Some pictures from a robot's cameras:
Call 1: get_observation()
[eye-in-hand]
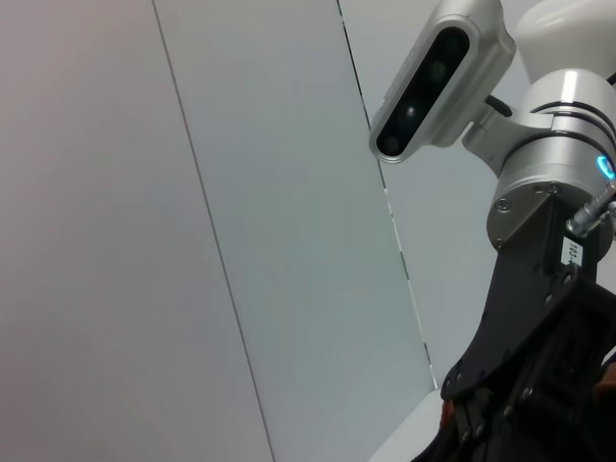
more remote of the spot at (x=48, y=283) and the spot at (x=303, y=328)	The spot at (x=303, y=328)
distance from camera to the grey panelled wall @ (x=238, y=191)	62.4 centimeters
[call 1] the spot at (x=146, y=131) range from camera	53.2 centimeters
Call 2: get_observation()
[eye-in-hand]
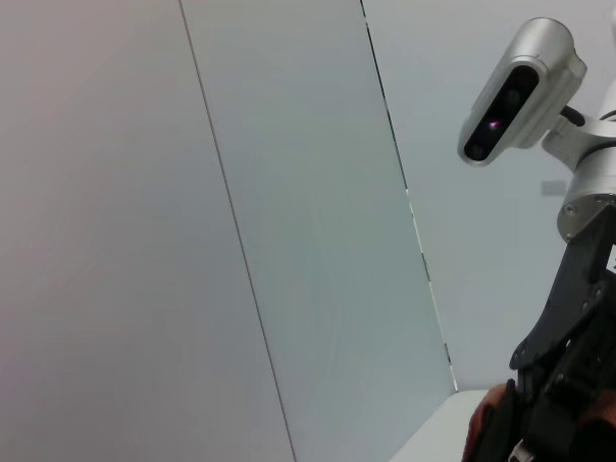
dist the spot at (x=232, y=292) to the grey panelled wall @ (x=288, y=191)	15.1 centimeters
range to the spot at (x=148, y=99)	52.3 centimeters
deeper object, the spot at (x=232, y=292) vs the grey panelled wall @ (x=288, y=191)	The grey panelled wall @ (x=288, y=191)
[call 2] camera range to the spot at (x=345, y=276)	73.3 centimeters
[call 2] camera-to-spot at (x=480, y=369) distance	91.4 centimeters
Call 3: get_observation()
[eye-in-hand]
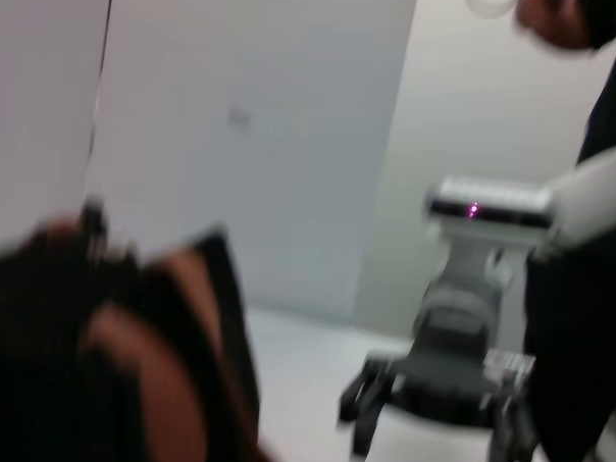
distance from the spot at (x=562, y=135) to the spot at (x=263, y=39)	127.1 centimeters
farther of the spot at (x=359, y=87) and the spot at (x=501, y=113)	The spot at (x=501, y=113)
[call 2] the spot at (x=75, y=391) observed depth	41.6 centimeters
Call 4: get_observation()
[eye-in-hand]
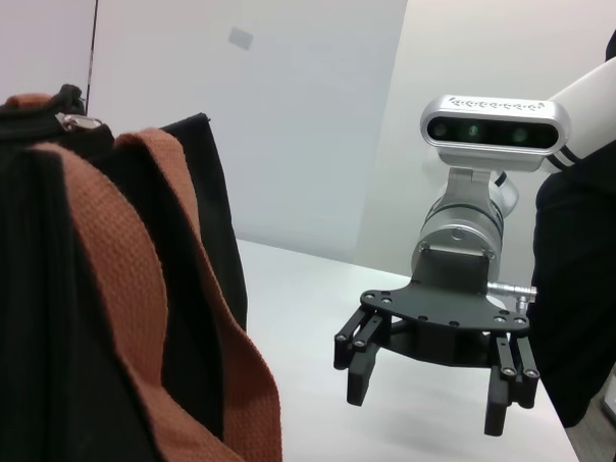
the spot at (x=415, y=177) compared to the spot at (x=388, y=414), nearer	The spot at (x=388, y=414)
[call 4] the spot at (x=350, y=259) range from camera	88.5 centimeters
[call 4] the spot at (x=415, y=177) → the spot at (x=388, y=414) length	142.1 centimeters
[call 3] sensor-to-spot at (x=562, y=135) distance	181.1 centimeters
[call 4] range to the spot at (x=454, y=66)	177.3 centimeters
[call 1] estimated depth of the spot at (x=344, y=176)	82.4 centimeters
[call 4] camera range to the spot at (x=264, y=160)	84.6 centimeters
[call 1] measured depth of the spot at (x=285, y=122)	72.5 centimeters
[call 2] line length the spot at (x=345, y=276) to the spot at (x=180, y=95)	29.5 centimeters
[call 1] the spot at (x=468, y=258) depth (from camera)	88.7 centimeters
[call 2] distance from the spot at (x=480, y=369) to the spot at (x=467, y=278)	13.6 centimeters
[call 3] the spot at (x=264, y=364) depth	67.2 centimeters
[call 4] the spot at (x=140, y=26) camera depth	81.9 centimeters
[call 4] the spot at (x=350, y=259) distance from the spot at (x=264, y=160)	18.6 centimeters
